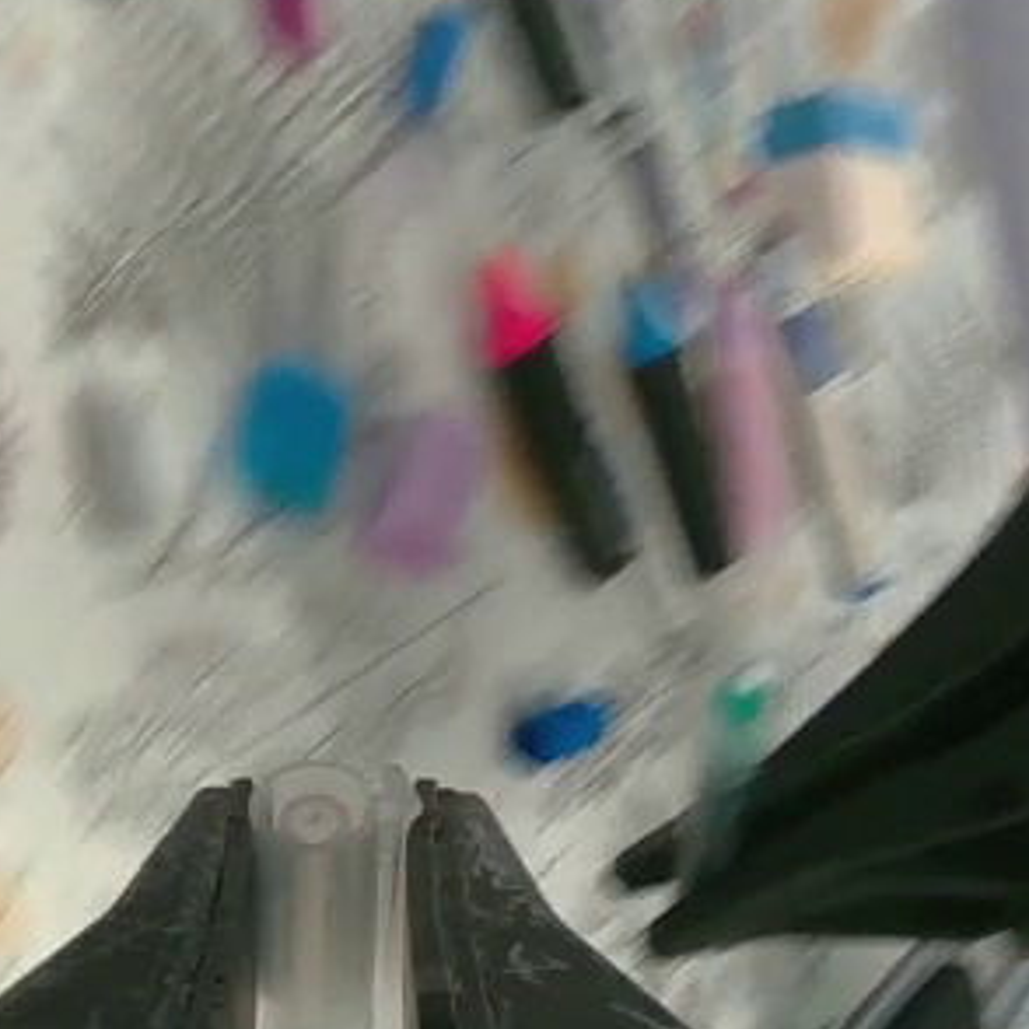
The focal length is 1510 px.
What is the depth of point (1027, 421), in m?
0.706
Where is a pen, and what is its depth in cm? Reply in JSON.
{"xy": [523, 358], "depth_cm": 41.3}
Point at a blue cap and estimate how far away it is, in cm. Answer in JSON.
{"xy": [841, 120], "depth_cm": 52.2}
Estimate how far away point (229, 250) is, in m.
0.356
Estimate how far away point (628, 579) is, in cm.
46.3
